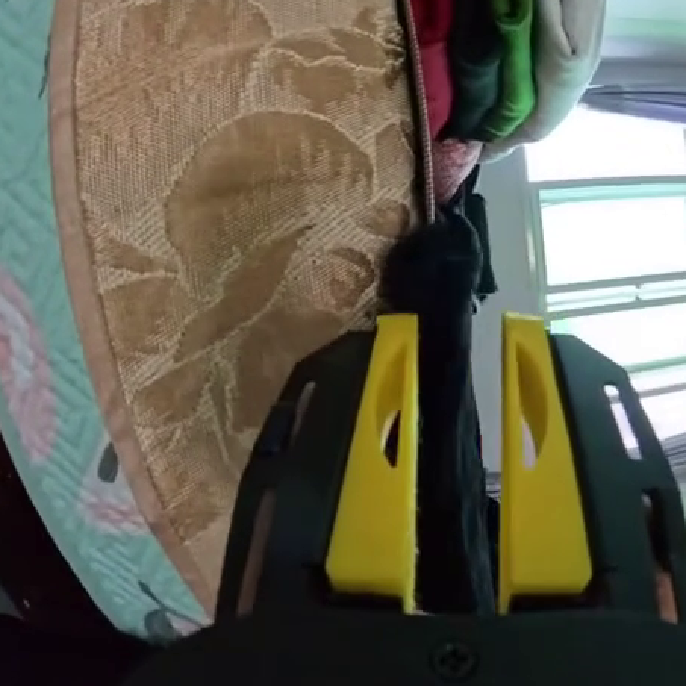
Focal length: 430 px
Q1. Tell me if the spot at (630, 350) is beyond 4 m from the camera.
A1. No

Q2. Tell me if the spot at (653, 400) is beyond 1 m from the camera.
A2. Yes

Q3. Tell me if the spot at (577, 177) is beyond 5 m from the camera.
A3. No

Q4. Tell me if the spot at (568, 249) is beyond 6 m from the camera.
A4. No

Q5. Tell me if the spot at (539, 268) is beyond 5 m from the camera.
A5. No

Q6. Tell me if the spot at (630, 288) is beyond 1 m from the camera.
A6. Yes

